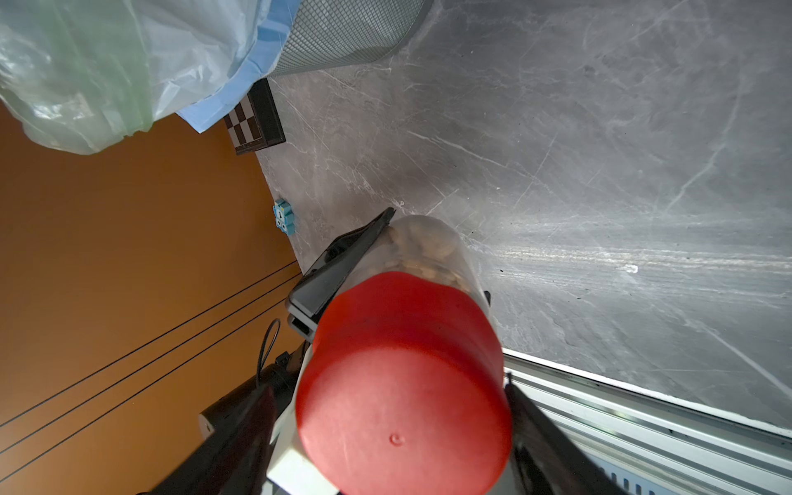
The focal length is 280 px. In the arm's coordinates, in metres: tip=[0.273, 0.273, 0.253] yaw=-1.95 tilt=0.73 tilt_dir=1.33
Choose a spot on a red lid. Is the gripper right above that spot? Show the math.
Red lid: pixel (405, 416)
Going straight down, the gripper lands at: (389, 399)
Error right in the picture ≈ 0.013 m
Error up in the picture ≈ 0.017 m (as if seen from straight overhead; perspective puts the point's pixel below the landing spot)
Picture right, in the arm's axes = (cos(yaw), sin(yaw)) = (cos(-1.95), sin(-1.95)) = (-0.370, -0.929)
Picture up, in the arm's axes = (-sin(yaw), cos(yaw)) = (0.929, -0.370)
Move = error right · picture right + error up · picture up = 0.013 · (-0.370, -0.929) + 0.017 · (0.929, -0.370) = (0.011, -0.018) m
New position = tip + move = (0.273, 0.273) + (0.011, -0.018) = (0.284, 0.255) m
Distance to move = √(0.011² + (-0.018)²) = 0.021 m
Lined up (within 0.02 m)? 0.021 ≥ 0.02, so no
